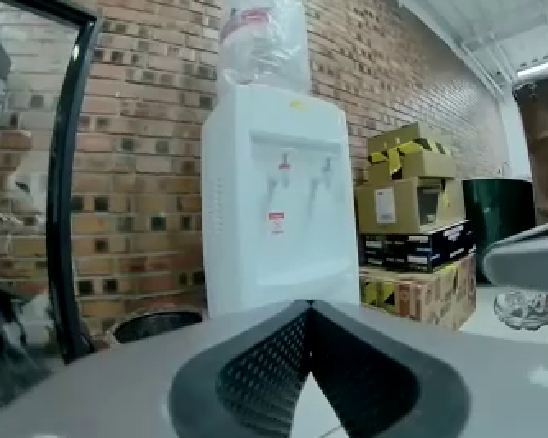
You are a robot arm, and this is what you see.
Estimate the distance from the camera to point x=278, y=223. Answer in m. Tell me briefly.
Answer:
Point x=278, y=223 sits about 0.505 meters away.
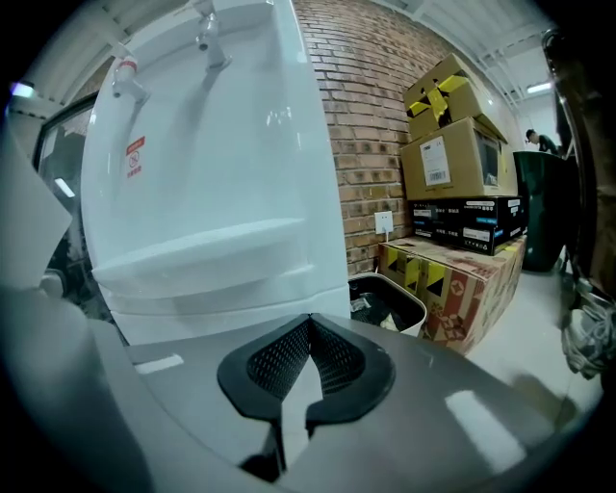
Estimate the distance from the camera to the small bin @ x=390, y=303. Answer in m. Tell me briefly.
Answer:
The small bin @ x=390, y=303 sits about 0.381 meters away.
